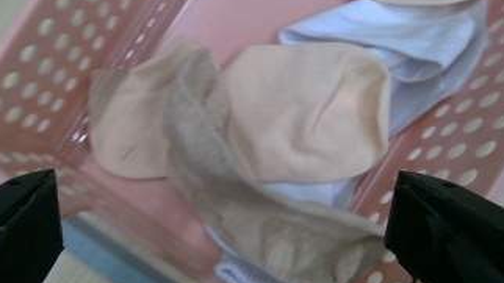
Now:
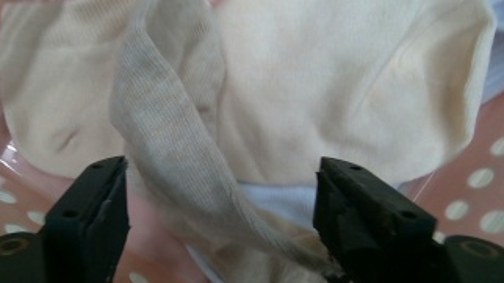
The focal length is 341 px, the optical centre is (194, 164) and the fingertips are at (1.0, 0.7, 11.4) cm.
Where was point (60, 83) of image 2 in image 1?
[124, 117]
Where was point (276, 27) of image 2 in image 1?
[260, 81]
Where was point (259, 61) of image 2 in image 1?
[250, 101]
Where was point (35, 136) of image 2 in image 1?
[107, 151]
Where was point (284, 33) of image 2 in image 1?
[264, 84]
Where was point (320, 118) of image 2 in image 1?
[290, 135]
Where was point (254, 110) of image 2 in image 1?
[248, 131]
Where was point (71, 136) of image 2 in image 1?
[130, 150]
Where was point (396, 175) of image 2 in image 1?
[343, 173]
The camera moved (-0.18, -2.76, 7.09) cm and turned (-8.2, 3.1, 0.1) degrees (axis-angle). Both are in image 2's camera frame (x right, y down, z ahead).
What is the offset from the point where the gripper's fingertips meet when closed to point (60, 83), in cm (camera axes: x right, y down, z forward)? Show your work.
In image 1: (124, 117)
Lens distortion: small
With the camera's turn undone = (124, 117) rotated by (8.2, -3.1, -0.1) degrees = (102, 65)
Disparity in x = 102 − 60 = 42 px
Pixels from centre = 102 − 194 = -92 px
Depth = (focal length × move right − pixels from centre × move ahead) / disparity = (341 × (-0.18) − (-92) × 7.09) / 42 = (-61.38 − (-652.28)) / 42 = 590.9 / 42 = 14.1 cm
Right of the camera = (x − centre x) × depth / focal length = (60 − 194) × 14.1 / 341 = -5.5 cm
Down from the camera = (y − centre y) × depth / focal length = (83 − 164) × 14.1 / 341 = -3.3 cm
From the fingertips = (right, down, depth) − fingertips = (-5.5, -3.3, 14.1) − (1.0, 0.7, 11.4) = (-6.5, -4.0, 2.7) cm
If I closed now, would that point be between the fingertips? no
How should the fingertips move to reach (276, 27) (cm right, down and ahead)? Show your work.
In image 1: (260, 81)
Lens distortion: small
With the camera's turn undone = (260, 81) rotated by (8.2, -3.1, -0.1) degrees = (243, 28)
Disparity in x = 243 − 276 = -33 px
Pixels from centre = 243 − 194 = 49 px
Depth = (focal length × move right − pixels from centre × move ahead) / disparity = (341 × (-0.18) − 49 × 7.09) / (-33) = (-61.38 − 347.41) / (-33) = -408.79 / (-33) = 12.4 cm
Right of the camera = (x − centre x) × depth / focal length = (276 − 194) × 12.4 / 341 = 3.0 cm
Down from the camera = (y − centre y) × depth / focal length = (27 − 164) × 12.4 / 341 = -5.0 cm
From the fingertips = (right, down, depth) − fingertips = (3.0, -5.0, 12.4) − (1.0, 0.7, 11.4) = (2.0, -5.7, 1.0) cm
If I closed now, would that point be between the fingertips? no
